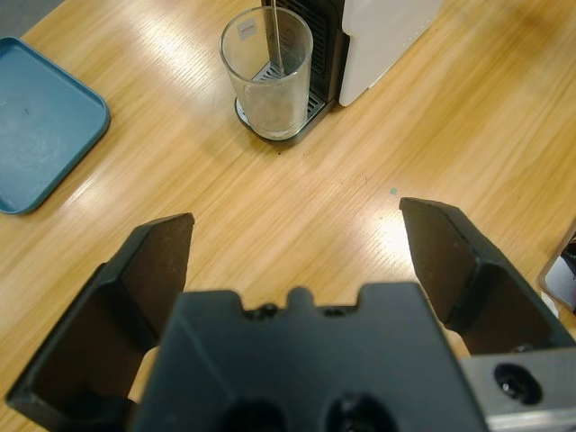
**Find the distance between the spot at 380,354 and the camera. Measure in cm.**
roughly 4.6 centimetres

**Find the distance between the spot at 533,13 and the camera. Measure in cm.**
roughly 33.9 centimetres

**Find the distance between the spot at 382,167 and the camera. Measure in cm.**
roughly 30.0 centimetres

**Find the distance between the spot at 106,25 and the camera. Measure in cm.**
roughly 34.8 centimetres

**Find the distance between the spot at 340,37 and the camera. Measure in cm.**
roughly 21.6 centimetres

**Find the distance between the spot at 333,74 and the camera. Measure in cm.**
roughly 25.3 centimetres

